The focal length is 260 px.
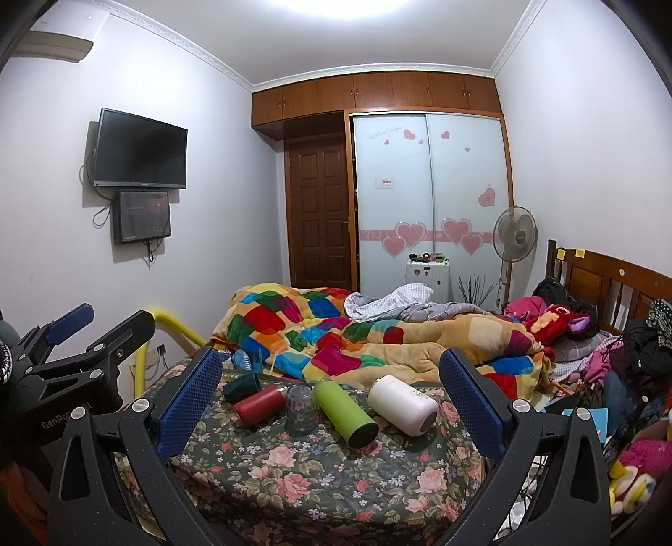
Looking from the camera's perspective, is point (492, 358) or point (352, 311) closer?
point (492, 358)

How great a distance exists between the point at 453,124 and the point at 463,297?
1643mm

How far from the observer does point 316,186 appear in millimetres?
3008

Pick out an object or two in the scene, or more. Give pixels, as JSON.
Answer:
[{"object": "glass cup", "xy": [300, 407]}]

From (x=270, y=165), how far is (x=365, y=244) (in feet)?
5.109

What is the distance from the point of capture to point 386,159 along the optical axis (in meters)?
2.181

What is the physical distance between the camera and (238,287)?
7.721 ft

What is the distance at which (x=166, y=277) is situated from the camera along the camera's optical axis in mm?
1485

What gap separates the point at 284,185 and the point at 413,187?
5.382ft

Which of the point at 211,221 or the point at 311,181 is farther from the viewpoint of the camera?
the point at 311,181

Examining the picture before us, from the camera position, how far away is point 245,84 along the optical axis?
2090 mm

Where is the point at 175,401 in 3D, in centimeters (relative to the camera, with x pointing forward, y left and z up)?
(7.6, 5.6, -4.6)

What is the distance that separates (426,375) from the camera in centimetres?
73.4

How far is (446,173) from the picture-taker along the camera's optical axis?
2.052 metres

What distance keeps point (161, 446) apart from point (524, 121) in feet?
8.194

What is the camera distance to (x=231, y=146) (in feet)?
6.878

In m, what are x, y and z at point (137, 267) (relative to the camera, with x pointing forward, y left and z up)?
(1.240, 1.127, 0.061)

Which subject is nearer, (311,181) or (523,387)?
(523,387)
